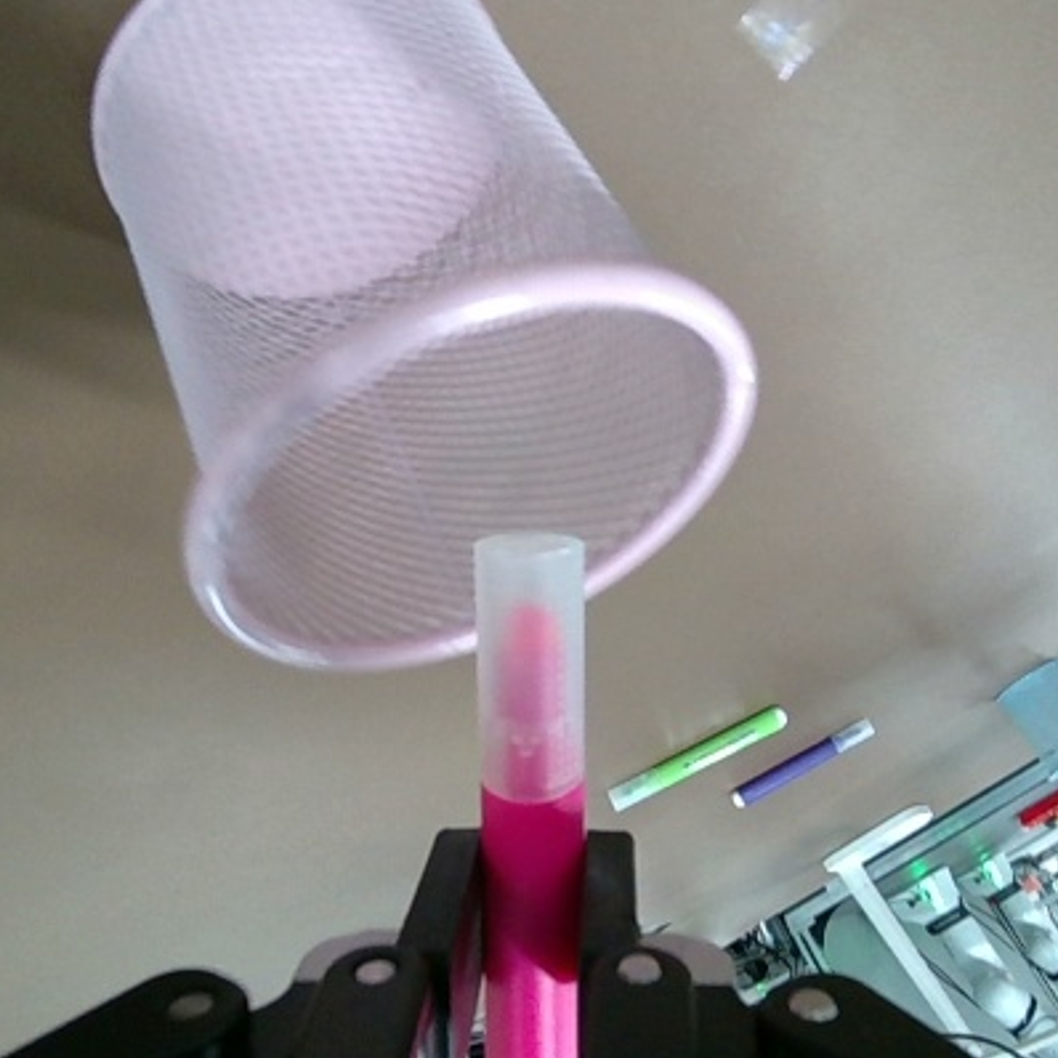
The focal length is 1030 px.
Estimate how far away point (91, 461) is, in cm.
25.0
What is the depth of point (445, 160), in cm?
13.9
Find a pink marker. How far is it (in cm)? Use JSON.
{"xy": [530, 596], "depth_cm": 13.7}
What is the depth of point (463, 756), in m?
0.519
